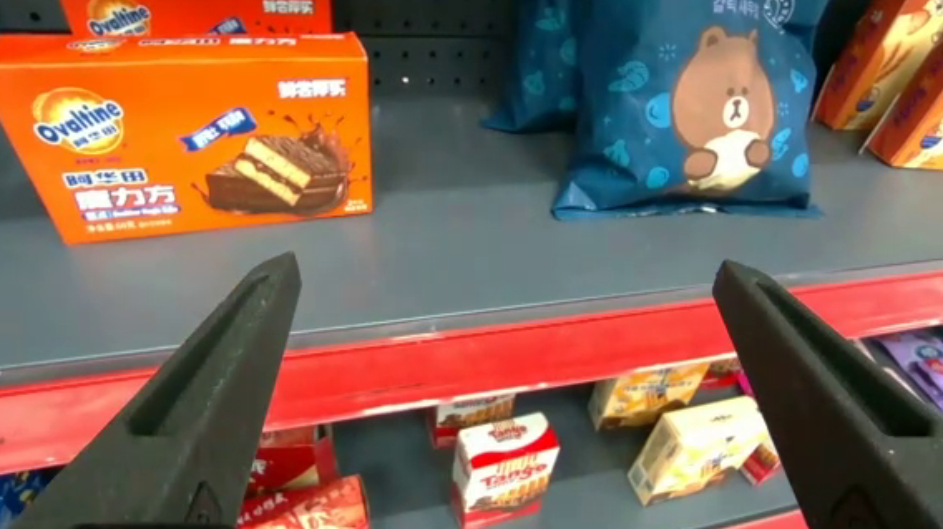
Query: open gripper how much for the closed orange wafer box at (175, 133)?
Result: around 11.1 centimetres
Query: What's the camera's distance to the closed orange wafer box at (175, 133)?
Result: around 29.5 centimetres
